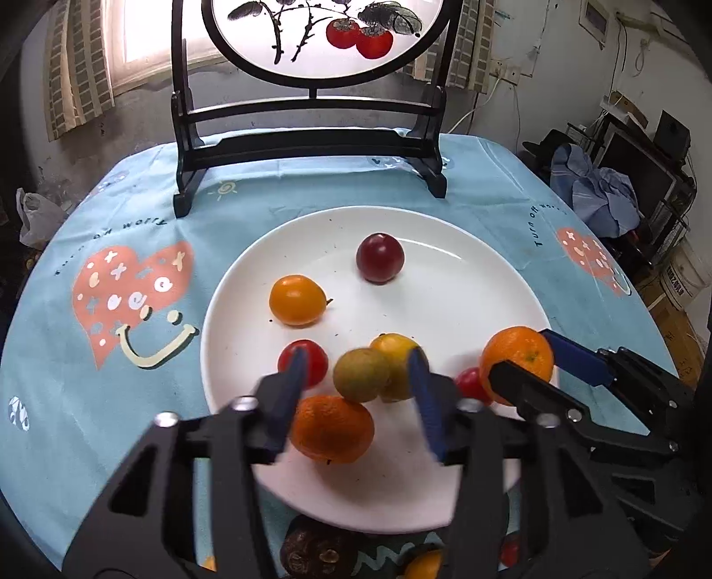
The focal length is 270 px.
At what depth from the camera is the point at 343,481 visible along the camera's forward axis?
12.4cm

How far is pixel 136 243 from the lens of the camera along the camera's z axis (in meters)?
0.227

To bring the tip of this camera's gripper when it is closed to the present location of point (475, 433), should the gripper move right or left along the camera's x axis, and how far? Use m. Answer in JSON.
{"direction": "right", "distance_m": 0.033}

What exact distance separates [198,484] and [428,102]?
0.478 metres

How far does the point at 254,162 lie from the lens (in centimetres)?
36.4

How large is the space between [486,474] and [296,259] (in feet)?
0.676

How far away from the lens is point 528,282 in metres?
0.249

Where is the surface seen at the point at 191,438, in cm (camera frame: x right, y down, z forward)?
(-5.1, 4.8, 6.3)

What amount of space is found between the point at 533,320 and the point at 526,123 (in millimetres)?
1240

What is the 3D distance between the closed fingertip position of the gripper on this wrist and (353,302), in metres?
0.086

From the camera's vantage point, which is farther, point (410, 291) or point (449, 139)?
point (449, 139)

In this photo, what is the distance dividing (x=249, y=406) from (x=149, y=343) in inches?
6.25

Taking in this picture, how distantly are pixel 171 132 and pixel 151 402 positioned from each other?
0.994m

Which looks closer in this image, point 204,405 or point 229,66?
point 204,405

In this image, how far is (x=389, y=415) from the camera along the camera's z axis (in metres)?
0.157

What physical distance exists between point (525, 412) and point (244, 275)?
0.192 metres

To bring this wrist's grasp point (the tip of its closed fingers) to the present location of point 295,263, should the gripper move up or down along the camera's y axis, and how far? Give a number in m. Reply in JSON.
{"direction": "up", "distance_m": 0.050}

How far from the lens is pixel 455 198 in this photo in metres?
0.350

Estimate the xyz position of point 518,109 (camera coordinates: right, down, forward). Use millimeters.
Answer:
(723, -769, 876)

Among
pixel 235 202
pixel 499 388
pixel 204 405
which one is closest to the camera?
pixel 499 388

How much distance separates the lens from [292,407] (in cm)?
8.3

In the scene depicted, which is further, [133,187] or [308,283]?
[133,187]

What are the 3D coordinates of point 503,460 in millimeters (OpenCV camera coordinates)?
(36, 44, 49)

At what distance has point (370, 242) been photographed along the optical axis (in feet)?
0.693

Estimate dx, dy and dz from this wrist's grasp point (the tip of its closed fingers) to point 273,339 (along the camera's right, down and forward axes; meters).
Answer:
(-0.059, 0.005, 0.054)

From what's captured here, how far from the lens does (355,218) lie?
0.824ft

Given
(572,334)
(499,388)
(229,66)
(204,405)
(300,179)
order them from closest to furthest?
(499,388), (204,405), (572,334), (300,179), (229,66)
